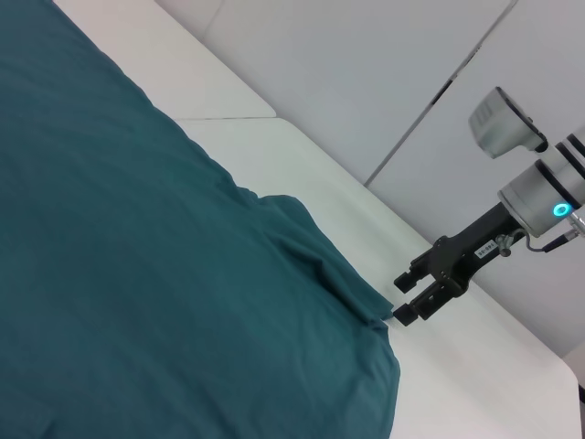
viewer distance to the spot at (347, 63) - 83.7 cm
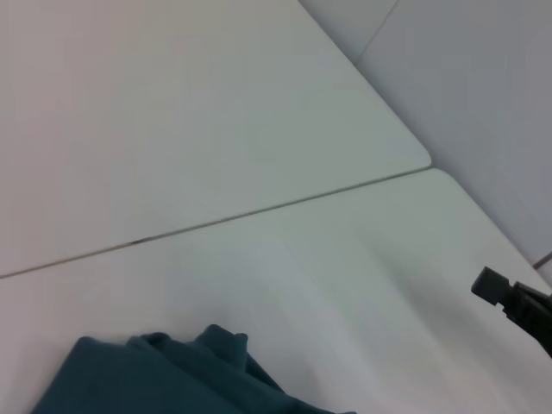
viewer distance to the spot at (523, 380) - 51.4 cm
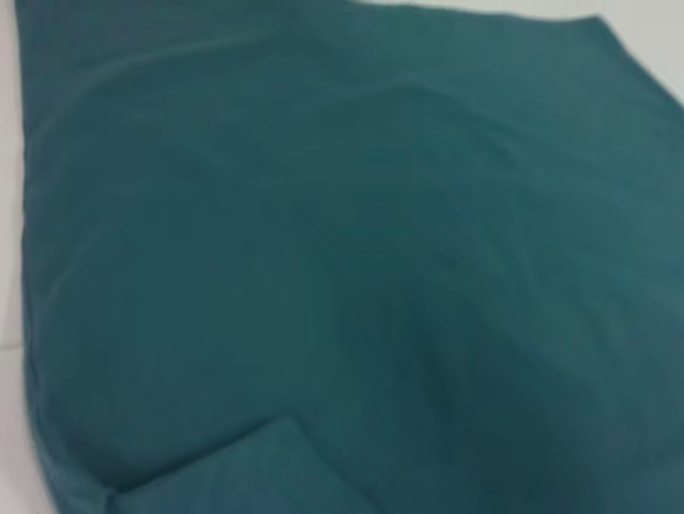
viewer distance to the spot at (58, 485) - 23.5 cm
